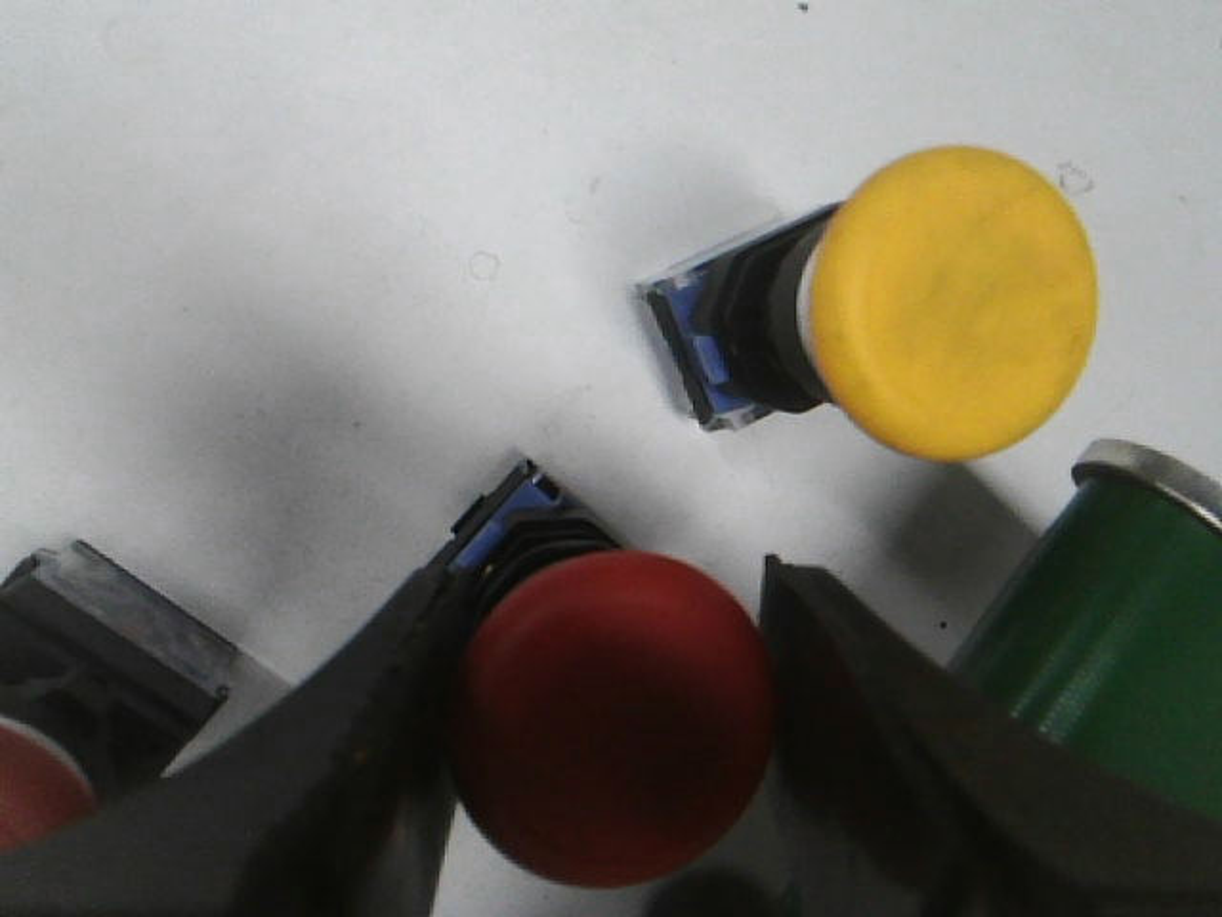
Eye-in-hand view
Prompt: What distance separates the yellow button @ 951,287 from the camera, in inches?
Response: about 4.4 inches

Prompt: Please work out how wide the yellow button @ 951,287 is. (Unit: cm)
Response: about 3.7 centimeters

